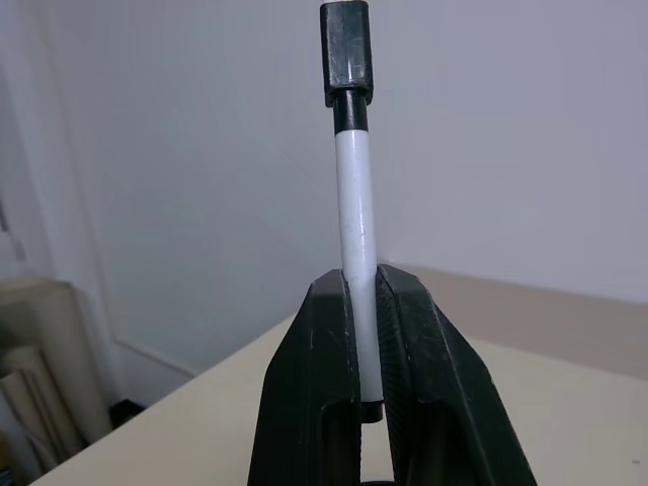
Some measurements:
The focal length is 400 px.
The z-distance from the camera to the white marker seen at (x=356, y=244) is 0.096 metres.
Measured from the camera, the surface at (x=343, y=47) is 0.103 metres away.
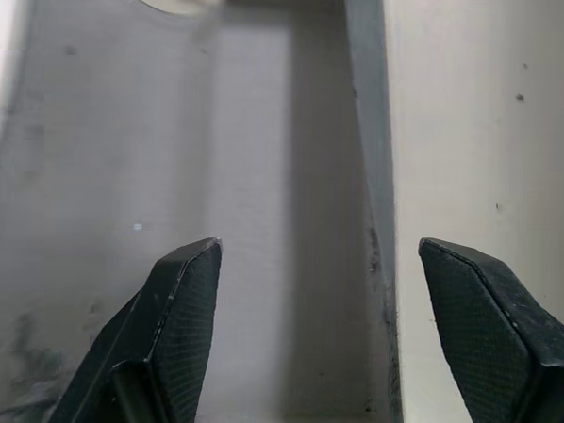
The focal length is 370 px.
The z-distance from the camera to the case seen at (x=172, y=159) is 0.138 metres.
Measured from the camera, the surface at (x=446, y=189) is 0.130 metres away.
